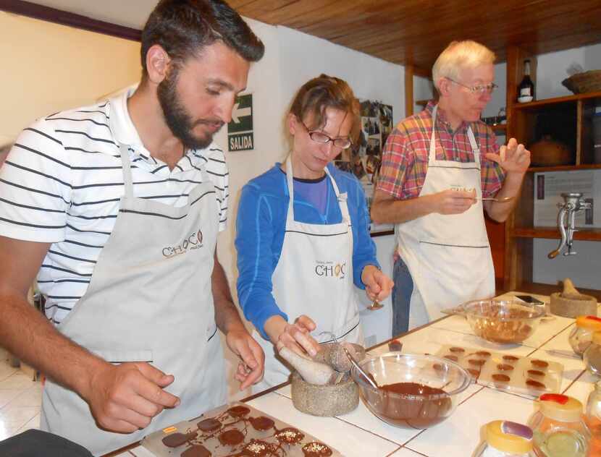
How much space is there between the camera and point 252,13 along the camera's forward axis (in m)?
2.37

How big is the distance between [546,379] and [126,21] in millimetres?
2297

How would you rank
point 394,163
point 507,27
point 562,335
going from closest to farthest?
point 562,335, point 394,163, point 507,27

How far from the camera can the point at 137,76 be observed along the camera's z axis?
3.72 meters

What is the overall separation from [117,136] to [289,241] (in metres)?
0.60

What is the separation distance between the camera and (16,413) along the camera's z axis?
9.83 feet

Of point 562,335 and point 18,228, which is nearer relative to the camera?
point 18,228

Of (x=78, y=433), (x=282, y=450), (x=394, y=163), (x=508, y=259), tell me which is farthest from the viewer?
(x=508, y=259)

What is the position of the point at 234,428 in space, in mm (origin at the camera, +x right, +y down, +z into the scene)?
(-117, 357, 834)

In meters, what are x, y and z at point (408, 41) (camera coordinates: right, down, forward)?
(0.65, -1.14, 2.85)

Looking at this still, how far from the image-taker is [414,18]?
247 centimetres

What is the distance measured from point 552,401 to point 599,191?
112 inches

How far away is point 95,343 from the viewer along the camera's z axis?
0.96 metres

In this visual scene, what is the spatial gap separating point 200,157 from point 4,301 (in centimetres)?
57

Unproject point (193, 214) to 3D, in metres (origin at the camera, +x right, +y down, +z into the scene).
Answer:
(-0.25, -0.03, 1.12)

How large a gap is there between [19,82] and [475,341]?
3691 millimetres

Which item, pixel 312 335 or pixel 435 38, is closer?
pixel 312 335

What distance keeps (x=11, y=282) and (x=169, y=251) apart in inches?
12.1

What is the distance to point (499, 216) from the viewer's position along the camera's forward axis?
2082mm

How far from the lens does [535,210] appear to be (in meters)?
3.31

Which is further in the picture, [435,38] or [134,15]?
[435,38]

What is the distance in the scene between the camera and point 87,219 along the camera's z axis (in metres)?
0.96

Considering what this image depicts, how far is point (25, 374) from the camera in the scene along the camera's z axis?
149 inches
